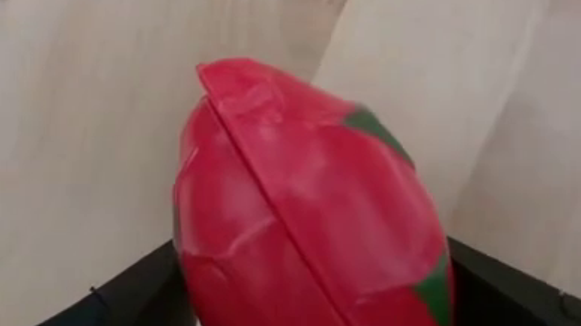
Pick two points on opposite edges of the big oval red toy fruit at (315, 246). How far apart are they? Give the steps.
Real span: about 4.5 cm
Edges: (175, 246), (446, 246)
Apparent span = 446 - 175 = 271 px
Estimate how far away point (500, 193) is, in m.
0.125
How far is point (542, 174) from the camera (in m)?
0.123
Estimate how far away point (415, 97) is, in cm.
12.8
